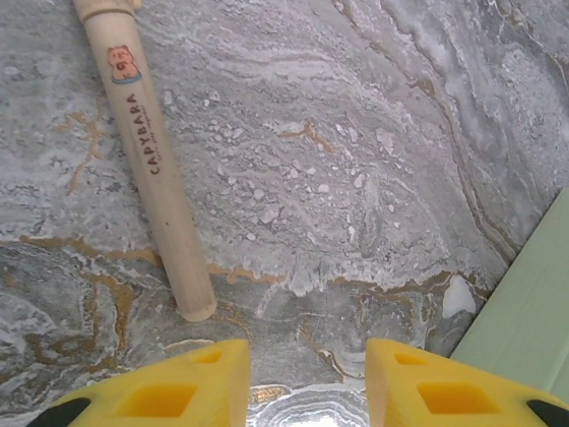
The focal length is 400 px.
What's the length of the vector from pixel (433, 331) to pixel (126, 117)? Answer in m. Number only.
0.138
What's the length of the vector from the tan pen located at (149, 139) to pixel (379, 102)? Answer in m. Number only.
0.090
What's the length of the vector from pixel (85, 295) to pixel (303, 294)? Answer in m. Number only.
0.064
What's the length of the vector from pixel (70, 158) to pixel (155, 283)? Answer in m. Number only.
0.039
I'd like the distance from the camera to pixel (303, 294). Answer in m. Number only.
0.133
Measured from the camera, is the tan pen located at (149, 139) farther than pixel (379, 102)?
Nope.
